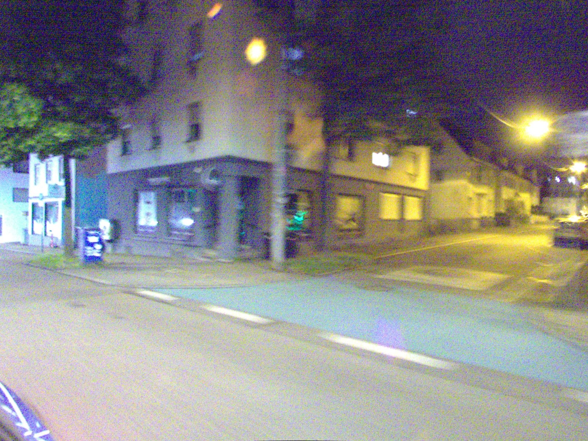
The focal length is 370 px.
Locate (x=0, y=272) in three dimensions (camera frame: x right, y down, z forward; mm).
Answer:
(-10325, 1764, 13162)

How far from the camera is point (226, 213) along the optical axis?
13285 mm

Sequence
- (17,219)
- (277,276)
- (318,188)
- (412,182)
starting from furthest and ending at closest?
(17,219)
(412,182)
(318,188)
(277,276)

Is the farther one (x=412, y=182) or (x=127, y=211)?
(x=412, y=182)

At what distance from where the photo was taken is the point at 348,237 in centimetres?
1885

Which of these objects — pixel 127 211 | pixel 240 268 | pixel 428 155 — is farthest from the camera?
pixel 428 155

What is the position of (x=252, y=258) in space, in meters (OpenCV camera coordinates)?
(-1.57, 1.41, 13.97)

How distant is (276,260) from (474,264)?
282 inches

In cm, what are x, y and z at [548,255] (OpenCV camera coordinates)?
(1105, 148, 1566)

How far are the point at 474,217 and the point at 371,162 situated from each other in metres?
24.3

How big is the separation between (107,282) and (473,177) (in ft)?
125

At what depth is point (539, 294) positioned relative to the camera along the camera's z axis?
8266mm

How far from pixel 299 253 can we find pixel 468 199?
91.2 ft

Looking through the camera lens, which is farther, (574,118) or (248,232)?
(248,232)

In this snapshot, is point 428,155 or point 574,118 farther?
point 428,155

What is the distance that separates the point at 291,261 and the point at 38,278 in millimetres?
7814

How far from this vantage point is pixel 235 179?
1347 cm

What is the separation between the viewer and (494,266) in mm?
12511

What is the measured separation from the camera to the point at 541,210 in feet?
212

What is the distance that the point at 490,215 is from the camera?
143 feet

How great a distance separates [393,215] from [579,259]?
10161mm

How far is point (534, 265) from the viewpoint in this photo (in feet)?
41.8

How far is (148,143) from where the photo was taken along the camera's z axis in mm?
17181
